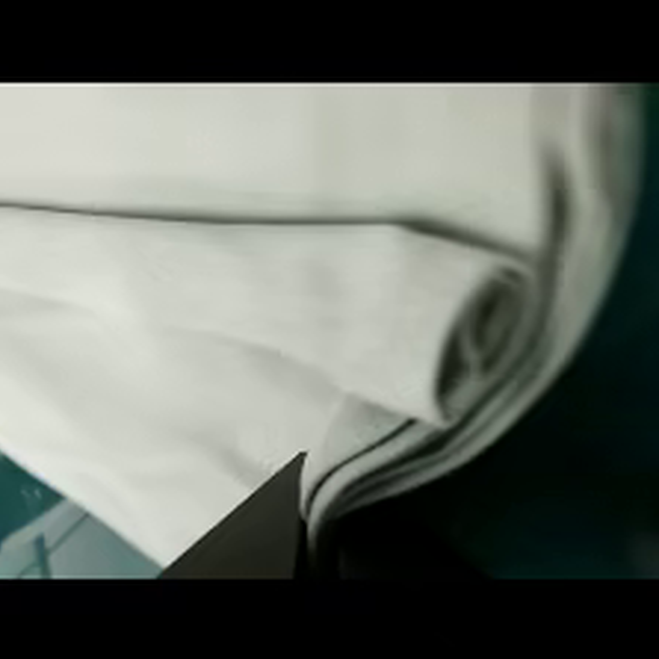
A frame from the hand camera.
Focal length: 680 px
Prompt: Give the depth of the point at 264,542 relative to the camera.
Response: about 115 millimetres

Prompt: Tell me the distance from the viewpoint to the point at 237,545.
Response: about 114 millimetres

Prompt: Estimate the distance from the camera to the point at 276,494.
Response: about 136 millimetres

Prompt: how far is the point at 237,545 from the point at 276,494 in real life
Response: about 23 millimetres

